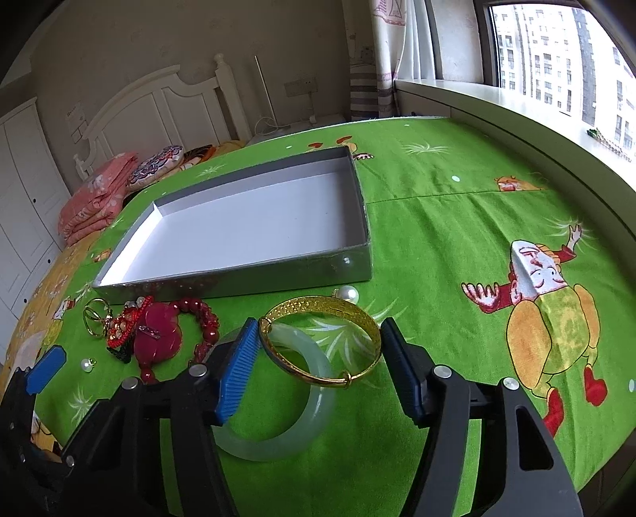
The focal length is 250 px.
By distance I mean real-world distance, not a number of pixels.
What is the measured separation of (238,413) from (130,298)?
0.548ft

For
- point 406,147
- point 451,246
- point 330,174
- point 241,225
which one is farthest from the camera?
point 406,147

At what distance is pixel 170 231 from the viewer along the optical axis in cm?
27.6

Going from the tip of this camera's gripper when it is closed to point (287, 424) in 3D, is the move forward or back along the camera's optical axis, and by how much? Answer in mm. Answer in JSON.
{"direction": "back", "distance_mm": 23}

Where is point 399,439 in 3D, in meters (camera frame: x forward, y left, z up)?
(0.090, -0.038, -0.083)

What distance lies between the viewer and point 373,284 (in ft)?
0.52

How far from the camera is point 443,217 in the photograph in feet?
0.62

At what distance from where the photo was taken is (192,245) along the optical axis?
238 millimetres

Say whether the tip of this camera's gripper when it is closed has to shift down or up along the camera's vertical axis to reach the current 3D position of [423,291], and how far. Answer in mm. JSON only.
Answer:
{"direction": "up", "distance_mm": 19}

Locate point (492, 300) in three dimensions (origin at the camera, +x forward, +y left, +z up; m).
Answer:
(0.126, -0.109, -0.023)

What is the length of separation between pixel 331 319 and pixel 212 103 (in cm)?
147.9

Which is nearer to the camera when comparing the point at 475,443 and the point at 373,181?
the point at 475,443

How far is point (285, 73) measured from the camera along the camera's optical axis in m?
1.03

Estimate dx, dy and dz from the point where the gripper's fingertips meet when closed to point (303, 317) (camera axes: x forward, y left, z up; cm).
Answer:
(2.3, 1.1, 0.2)

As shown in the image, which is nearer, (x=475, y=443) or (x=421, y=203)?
(x=475, y=443)

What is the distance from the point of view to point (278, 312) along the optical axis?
13.5cm

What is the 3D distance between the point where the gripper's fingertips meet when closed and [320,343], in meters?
0.01

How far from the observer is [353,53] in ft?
2.52

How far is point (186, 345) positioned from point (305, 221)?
14.6cm

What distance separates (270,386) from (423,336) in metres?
0.09

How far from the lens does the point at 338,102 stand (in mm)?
1157

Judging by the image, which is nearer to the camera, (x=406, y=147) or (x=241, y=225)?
(x=241, y=225)

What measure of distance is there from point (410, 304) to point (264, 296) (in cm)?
9.9

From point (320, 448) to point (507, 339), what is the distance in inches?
4.65

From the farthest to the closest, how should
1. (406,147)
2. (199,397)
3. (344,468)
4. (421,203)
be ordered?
(406,147)
(421,203)
(344,468)
(199,397)

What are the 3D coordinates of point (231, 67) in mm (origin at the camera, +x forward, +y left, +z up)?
(967, 483, 1073)

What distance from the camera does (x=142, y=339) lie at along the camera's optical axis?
0.13 metres
